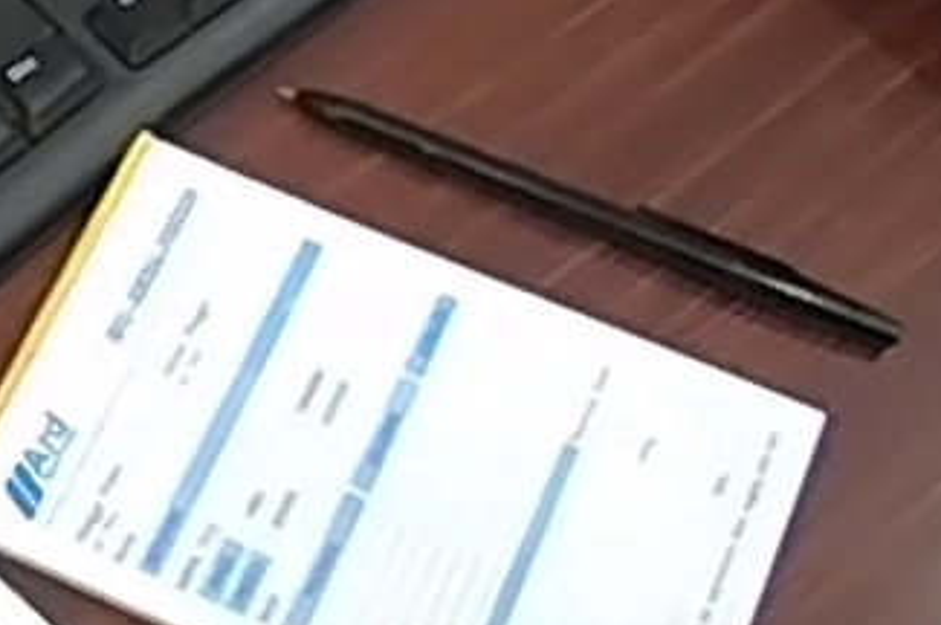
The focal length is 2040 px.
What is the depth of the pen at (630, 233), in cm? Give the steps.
Edge pixels: (292, 89), (901, 337)
Actual span across the line of sight ≈ 15.3 cm
Apparent span = √((901 - 292)² + (337 - 89)²) = 658 px
Distance = focal length × actual span / apparent span = 2040 × 15.3 / 658 = 47.4 cm
